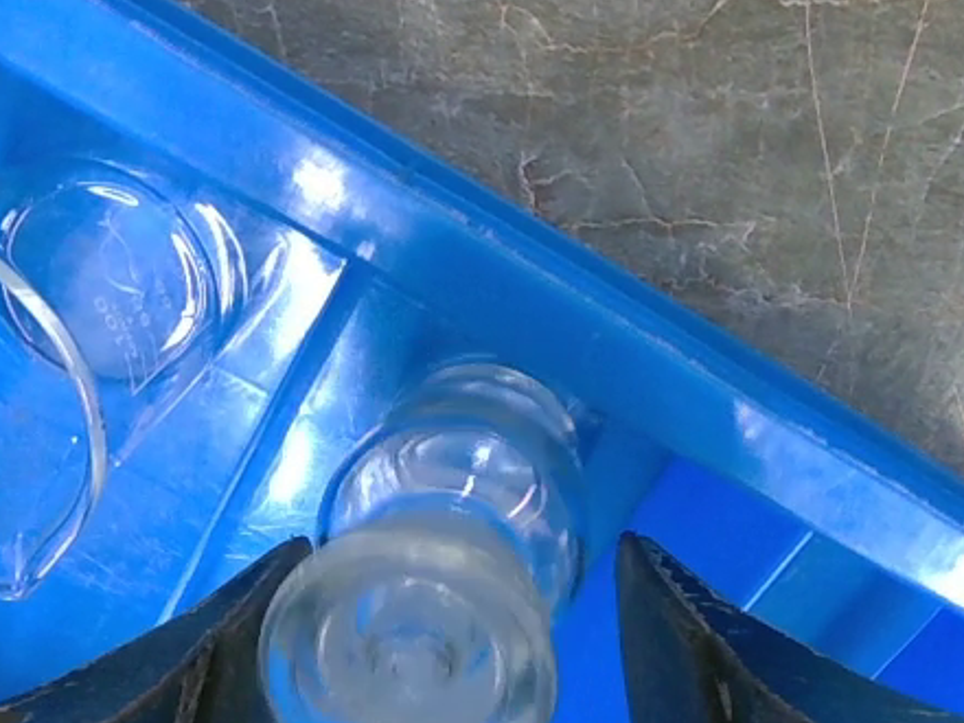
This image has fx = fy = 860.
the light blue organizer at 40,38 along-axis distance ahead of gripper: 0.8 centimetres
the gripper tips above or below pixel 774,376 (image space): below
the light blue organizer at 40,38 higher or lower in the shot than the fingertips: higher
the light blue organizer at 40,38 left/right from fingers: left: 4.3 centimetres
